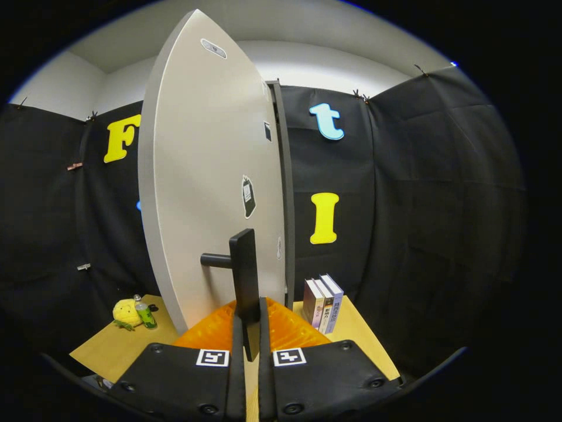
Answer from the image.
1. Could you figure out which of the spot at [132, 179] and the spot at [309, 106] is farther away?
The spot at [309, 106]
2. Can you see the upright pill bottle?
No
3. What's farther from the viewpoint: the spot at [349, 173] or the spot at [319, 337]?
The spot at [349, 173]
